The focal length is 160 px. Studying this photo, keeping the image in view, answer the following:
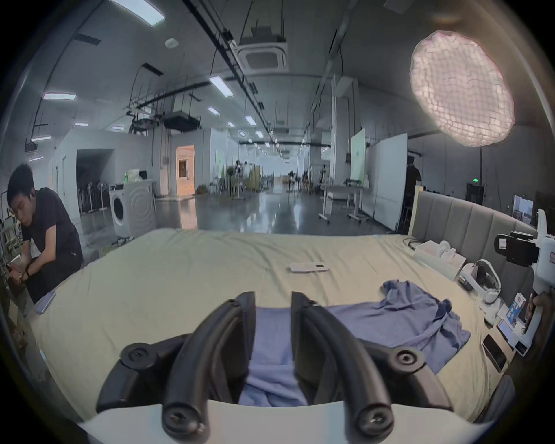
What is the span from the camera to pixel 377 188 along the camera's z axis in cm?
321.3

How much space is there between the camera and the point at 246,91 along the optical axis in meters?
4.155

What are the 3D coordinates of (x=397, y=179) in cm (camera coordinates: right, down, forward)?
(218.2, -79.6, 240.8)

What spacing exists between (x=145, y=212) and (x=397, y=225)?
13.824ft

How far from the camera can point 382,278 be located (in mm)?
546

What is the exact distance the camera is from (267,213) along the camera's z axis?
3.852 metres

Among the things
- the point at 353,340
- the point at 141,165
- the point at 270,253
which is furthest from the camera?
the point at 141,165

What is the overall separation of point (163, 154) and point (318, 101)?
7.157m

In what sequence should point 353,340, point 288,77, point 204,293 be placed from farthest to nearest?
1. point 288,77
2. point 204,293
3. point 353,340

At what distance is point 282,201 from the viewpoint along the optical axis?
5237 mm

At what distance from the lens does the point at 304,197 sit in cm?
597.1

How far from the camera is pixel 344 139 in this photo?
528.9 cm

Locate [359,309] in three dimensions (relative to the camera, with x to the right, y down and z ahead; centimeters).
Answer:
(24.4, 25.9, 40.6)

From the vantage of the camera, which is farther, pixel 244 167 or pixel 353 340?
pixel 244 167

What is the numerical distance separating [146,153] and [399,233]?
9.094m

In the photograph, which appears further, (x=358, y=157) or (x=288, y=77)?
(x=288, y=77)

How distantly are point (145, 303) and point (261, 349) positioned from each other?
38.1 cm

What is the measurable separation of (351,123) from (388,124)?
1888mm

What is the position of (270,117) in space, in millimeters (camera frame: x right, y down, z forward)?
(-344, -4828, 6565)

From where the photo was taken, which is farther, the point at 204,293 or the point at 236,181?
the point at 236,181

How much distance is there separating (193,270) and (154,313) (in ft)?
0.840

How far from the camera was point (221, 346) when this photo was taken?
0.186 feet

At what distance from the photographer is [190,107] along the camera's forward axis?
5177 mm
